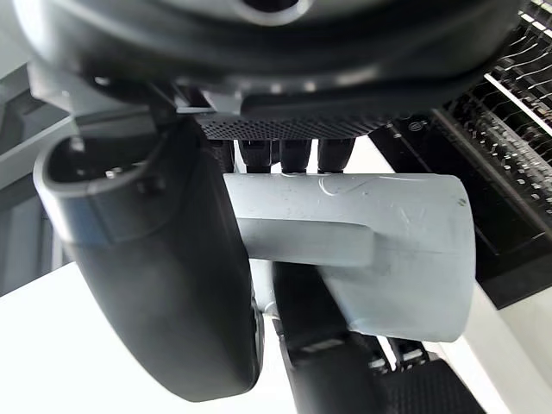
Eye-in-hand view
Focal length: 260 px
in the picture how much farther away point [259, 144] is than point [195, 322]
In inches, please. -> 2.0
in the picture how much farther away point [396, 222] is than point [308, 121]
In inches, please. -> 0.9
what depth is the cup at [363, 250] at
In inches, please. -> 3.3
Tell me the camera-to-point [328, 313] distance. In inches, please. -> 3.0
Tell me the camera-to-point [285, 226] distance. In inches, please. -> 3.4
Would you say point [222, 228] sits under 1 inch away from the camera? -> No
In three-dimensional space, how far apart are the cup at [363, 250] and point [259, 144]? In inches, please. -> 2.4
